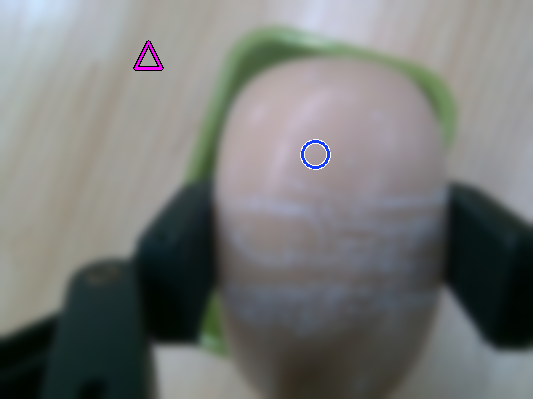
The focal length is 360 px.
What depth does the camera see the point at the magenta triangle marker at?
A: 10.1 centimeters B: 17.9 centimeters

B

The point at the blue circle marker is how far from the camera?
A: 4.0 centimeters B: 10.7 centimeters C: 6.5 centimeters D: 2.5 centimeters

C

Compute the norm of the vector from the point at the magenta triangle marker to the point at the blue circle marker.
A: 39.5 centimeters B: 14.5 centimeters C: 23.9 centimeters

B

